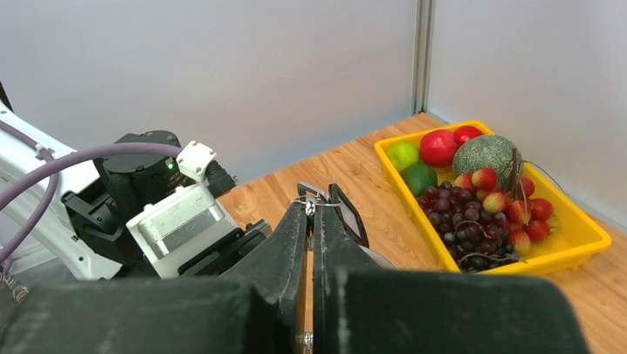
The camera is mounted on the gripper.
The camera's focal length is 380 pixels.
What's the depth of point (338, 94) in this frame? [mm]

Approx. 900mm

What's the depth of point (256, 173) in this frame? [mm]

Approx. 908mm

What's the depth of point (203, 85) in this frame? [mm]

Approx. 742mm

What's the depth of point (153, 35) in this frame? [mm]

Approx. 655mm

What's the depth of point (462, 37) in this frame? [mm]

Approx. 821mm

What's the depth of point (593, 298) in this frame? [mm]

Approx. 553mm

